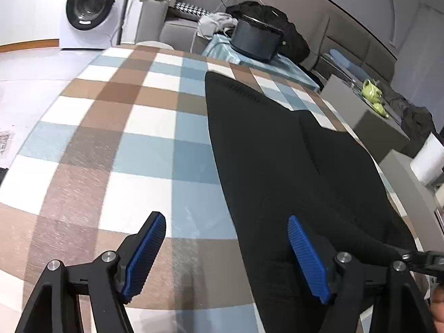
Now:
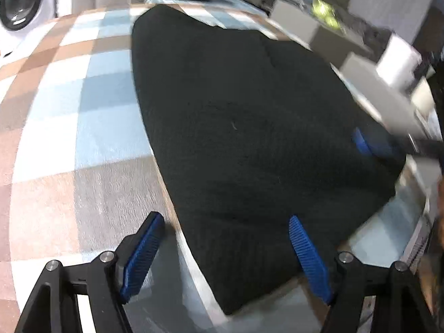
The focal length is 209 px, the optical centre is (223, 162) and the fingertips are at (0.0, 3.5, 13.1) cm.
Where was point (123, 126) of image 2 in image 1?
[213, 206]
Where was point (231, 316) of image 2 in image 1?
out of view
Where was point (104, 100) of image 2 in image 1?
[194, 172]
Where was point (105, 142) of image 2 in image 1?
[199, 218]
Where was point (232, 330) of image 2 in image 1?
out of view
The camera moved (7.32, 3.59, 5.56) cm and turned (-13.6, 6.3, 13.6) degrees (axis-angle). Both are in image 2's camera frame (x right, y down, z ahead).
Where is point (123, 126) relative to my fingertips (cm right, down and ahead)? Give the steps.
Match in image 1: (213, 206)
Lens distortion: too large to triangulate
Depth by eye ≈ 20.0 cm
Right of the camera ≈ -10.4 cm
Down from the camera ≈ -3.7 cm
From the fingertips = (right, down, depth) - fingertips = (-10.4, -3.7, 20.0) - (0.0, 3.5, 13.1) = (-10.4, -7.2, 6.9) cm
Would the fingertips close on that exact spot? no
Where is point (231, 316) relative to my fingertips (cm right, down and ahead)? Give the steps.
Match in image 1: out of view, so can't triangulate
Depth by eye ≈ 12.0 cm
Right of the camera ≈ 0.6 cm
Down from the camera ≈ 11.1 cm
From the fingertips = (right, down, depth) - fingertips = (0.6, 11.1, 12.0) - (0.0, 3.5, 13.1) = (0.6, 7.6, -1.1) cm
Would the fingertips close on that exact spot? no
